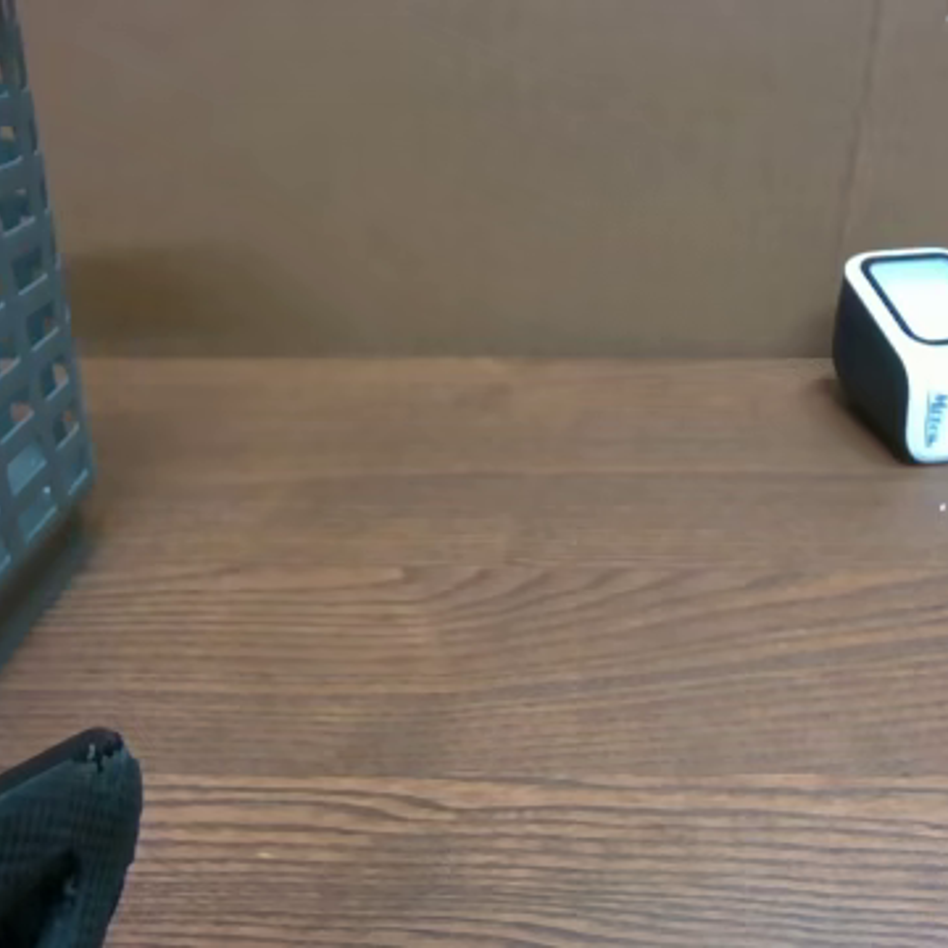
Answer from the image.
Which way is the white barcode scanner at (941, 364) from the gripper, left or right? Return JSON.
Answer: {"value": "right"}
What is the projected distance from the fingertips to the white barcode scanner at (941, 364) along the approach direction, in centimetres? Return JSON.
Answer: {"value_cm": 36.9}
